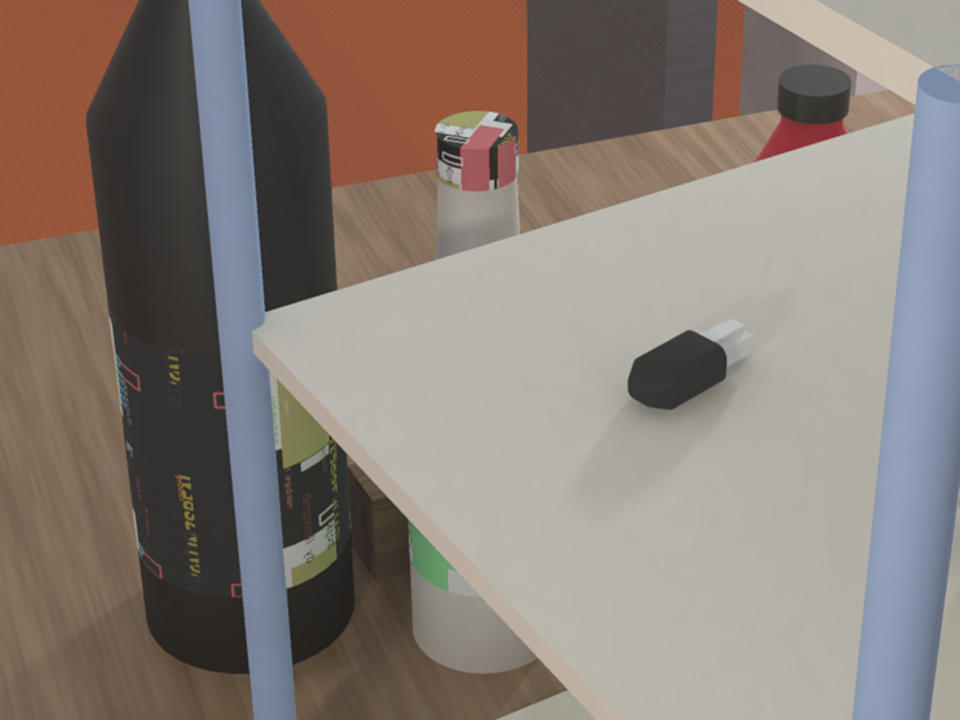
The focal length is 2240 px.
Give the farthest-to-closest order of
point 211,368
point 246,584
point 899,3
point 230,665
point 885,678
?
point 230,665 → point 211,368 → point 246,584 → point 885,678 → point 899,3

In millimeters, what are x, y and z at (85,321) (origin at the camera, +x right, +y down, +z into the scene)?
(-200, -20, 1138)

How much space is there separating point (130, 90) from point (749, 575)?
1.015 ft

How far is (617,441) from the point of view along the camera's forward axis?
25.88 inches

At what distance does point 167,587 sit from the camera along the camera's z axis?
898 mm

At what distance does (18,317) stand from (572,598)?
61.0cm

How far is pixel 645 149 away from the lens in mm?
1287

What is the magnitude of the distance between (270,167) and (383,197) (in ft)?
1.48

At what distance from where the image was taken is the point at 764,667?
1.879ft

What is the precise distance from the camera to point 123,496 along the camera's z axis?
1012 millimetres

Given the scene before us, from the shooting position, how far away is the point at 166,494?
2.850 feet

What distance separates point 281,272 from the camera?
81.7cm

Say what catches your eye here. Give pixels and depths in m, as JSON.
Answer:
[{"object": "plug", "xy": [687, 365], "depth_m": 0.667}]

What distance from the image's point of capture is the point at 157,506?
876 mm

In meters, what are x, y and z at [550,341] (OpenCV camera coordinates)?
(0.022, -0.006, 0.704)

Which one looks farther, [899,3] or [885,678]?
[885,678]

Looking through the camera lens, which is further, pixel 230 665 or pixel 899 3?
pixel 230 665

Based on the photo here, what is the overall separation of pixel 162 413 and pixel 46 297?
0.33 m
